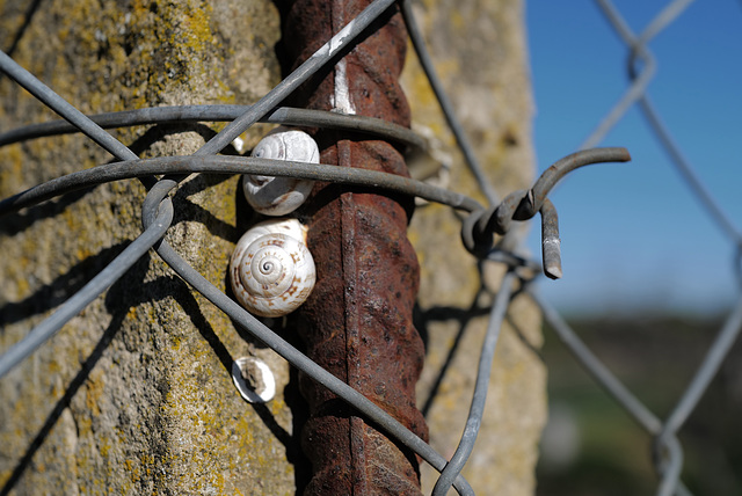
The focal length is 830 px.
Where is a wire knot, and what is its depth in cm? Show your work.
Position in the image: (530, 206)
Opposite edges: (471, 253), (619, 147)
Size in the image = √((619 - 471)² + (253 - 147)²) = 182 px
Physical size ≈ 2.8 cm
Depth = focal length · physical size / size in the image = 830 · 2.8 / 182 = 12.8 cm
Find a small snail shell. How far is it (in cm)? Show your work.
Position in the image: (273, 268)
Opposite edges: (263, 315), (282, 219)
Size in the image = √((282 - 263)² + (315 - 219)²) = 98 px
Physical size ≈ 1.4 cm
Depth = focal length · physical size / size in the image = 830 · 1.4 / 98 = 11.9 cm
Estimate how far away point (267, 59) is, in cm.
13.7
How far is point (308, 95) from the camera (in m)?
0.128
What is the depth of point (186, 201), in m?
0.124
